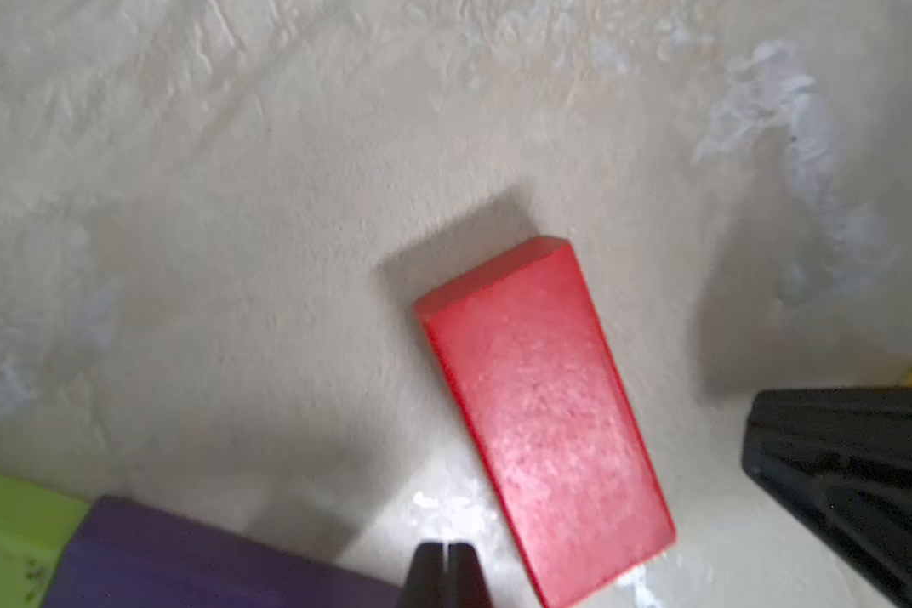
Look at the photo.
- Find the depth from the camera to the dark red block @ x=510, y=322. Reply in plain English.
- The depth of the dark red block @ x=510, y=322 is 4.0 inches.
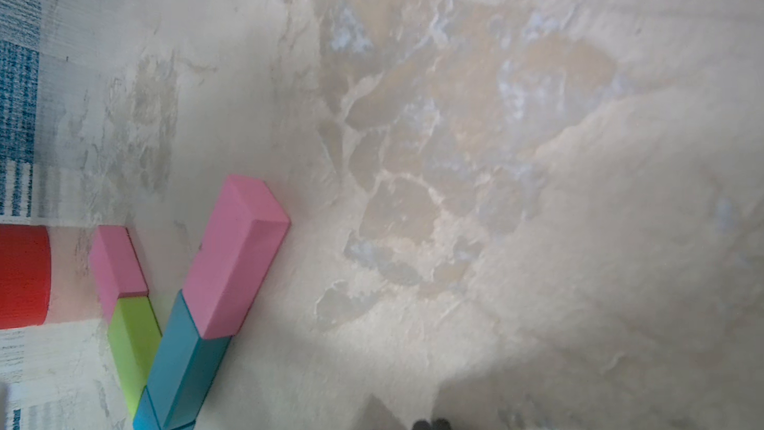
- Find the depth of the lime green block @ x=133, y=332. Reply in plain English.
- The depth of the lime green block @ x=133, y=332 is 7.9 inches.
